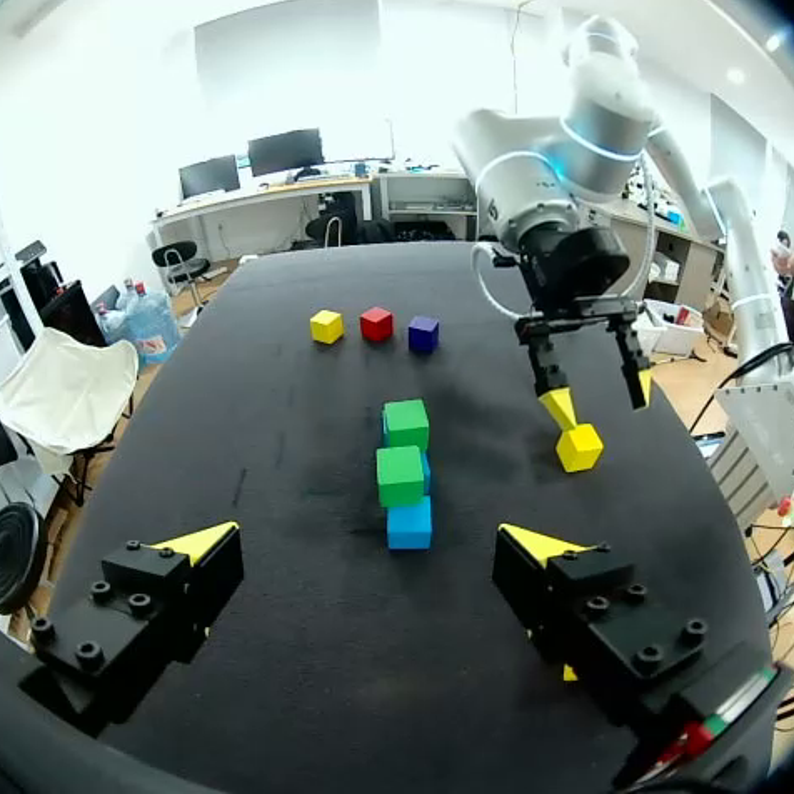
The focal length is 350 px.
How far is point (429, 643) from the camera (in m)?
0.193
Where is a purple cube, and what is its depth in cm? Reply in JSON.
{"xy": [422, 327], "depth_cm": 41.1}
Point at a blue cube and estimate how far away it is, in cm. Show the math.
Pixel: (411, 519)
Opposite edges: (387, 522), (431, 522)
Size in pixels = 431 - 387 = 44 px
True size ≈ 3.0 cm
Distance = focal length * true size / size in pixels = 350 * 3.0 / 44 = 23.9 cm
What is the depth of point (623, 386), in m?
0.355
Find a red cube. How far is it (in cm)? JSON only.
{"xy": [377, 322], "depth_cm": 43.1}
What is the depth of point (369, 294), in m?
0.555
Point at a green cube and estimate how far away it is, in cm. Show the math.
Pixel: (401, 469)
Opposite edges: (401, 447), (401, 506)
Size in pixels = 506 - 447 = 59 px
True size ≈ 4.1 cm
Distance = focal length * true size / size in pixels = 350 * 4.1 / 59 = 24.3 cm
